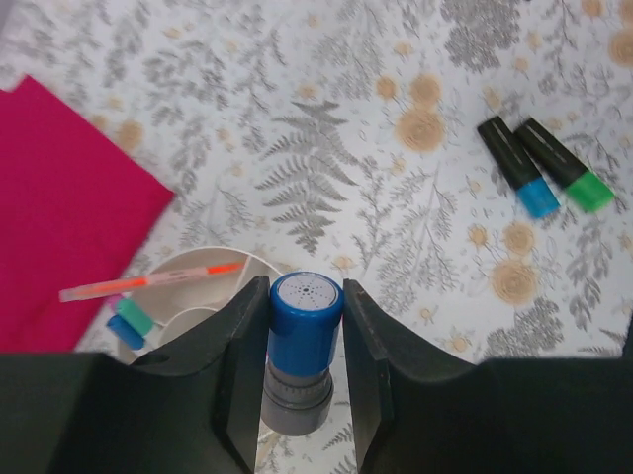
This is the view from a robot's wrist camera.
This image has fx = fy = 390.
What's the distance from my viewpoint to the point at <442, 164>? Around 37.9 centimeters.
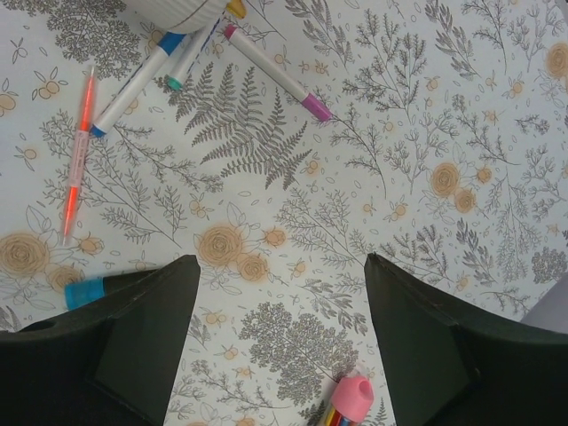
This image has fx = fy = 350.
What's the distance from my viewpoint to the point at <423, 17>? Around 35.6 centimeters.
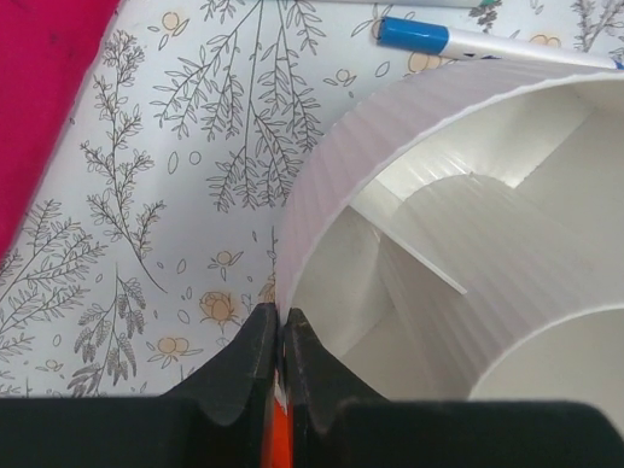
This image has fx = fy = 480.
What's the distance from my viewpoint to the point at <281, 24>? Around 22.0 centimeters.
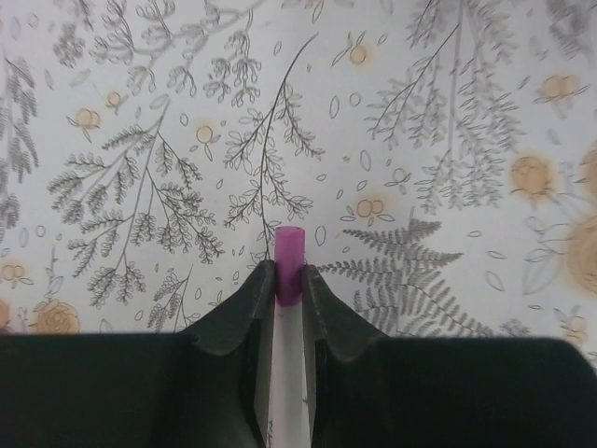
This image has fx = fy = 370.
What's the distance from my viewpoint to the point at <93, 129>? Around 20.0 centimeters.
